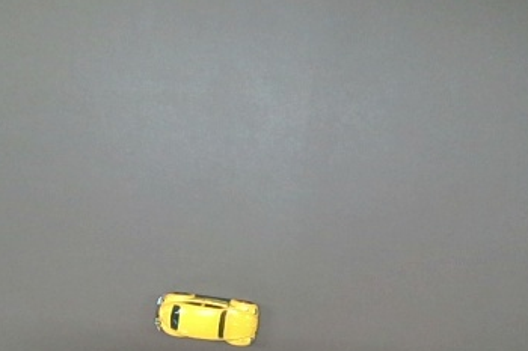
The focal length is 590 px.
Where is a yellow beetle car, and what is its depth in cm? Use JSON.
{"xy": [184, 314], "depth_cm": 60.7}
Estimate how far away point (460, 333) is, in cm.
64.4
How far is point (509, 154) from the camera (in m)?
0.628
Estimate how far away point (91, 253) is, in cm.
63.7
